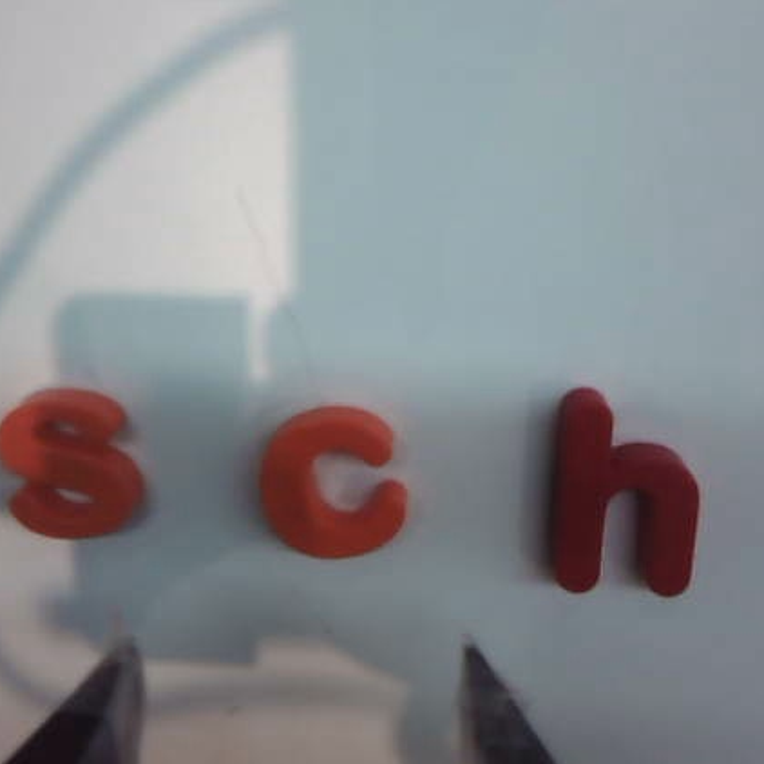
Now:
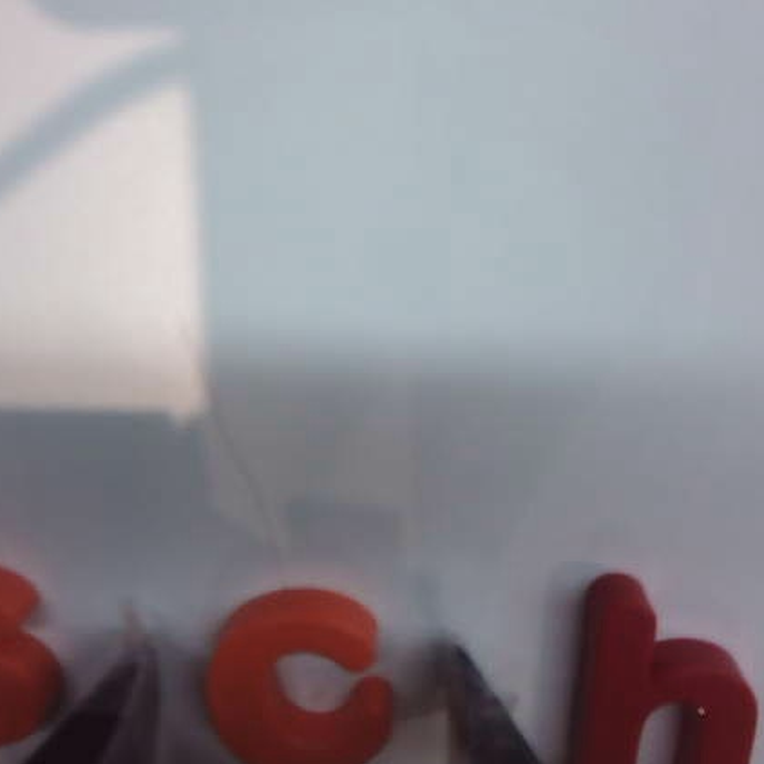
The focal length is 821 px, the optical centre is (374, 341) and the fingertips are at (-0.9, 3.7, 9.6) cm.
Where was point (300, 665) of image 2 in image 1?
[333, 463]
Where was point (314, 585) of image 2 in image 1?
[346, 404]
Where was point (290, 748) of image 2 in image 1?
[324, 532]
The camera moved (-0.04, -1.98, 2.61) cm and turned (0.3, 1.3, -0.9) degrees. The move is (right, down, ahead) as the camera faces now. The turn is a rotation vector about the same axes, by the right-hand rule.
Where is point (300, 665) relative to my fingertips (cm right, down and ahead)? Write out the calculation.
In image 1: (333, 463)
Lens distortion: small
With the camera's turn undone = (333, 463) rotated by (-0.3, -1.3, 0.9) degrees = (312, 467)
Disparity in y = 467 - 665 = -198 px
Pixels from centre = 467 - 341 = 126 px
Depth = (focal length * move down - pixels from centre * move ahead) / disparity = (821 * (-1.98) - 126 * 2.61) / (-198) = (-1625.58 - 328.86) / (-198) = -1954.44 / (-198) = 9.9 cm
Right of the camera = (x - centre x) * depth / focal length = (300 - 374) * 9.9 / 821 = -0.9 cm
Down from the camera = (y - centre y) * depth / focal length = (665 - 341) * 9.9 / 821 = 3.9 cm
Offset = (right, down, depth) - fingertips = (-0.9, 3.9, 9.9) - (-0.9, 3.7, 9.6) = (0.0, 0.2, 0.3) cm
Would closing now pinch that exact spot? yes
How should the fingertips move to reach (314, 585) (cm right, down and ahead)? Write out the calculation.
In image 1: (346, 404)
Lens distortion: small
With the camera's turn undone = (346, 404) rotated by (-0.3, -1.3, 0.9) degrees = (326, 408)
Disparity in y = 408 - 585 = -177 px
Pixels from centre = 408 - 341 = 67 px
Depth = (focal length * move down - pixels from centre * move ahead) / disparity = (821 * (-1.98) - 67 * 2.61) / (-177) = (-1625.58 - 174.87) / (-177) = -1800.45 / (-177) = 10.2 cm
Right of the camera = (x - centre x) * depth / focal length = (314 - 374) * 10.2 / 821 = -0.7 cm
Down from the camera = (y - centre y) * depth / focal length = (585 - 341) * 10.2 / 821 = 3.0 cm
Offset = (right, down, depth) - fingertips = (-0.7, 3.0, 10.2) - (-0.9, 3.7, 9.6) = (0.2, -0.7, 0.6) cm
Would closing now pinch that exact spot? maybe
